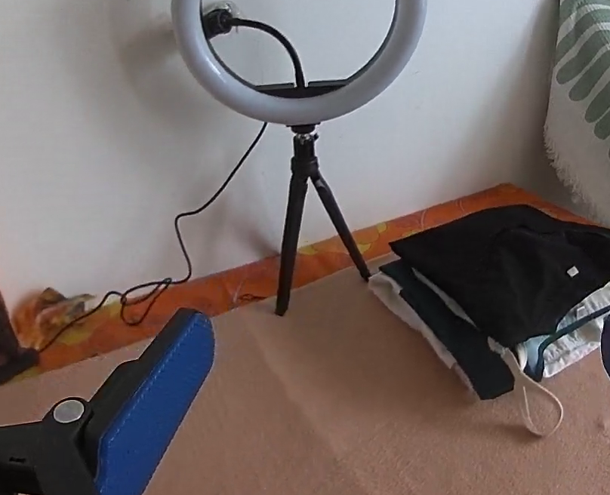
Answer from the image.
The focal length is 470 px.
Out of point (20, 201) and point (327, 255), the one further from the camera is point (327, 255).
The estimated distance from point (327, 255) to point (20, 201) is 430 mm.
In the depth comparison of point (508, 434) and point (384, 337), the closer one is point (508, 434).
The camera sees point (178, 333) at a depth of 106 mm.
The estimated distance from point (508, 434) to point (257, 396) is 248 mm.
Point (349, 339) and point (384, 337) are 40 mm apart.
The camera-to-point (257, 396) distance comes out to 463 mm.
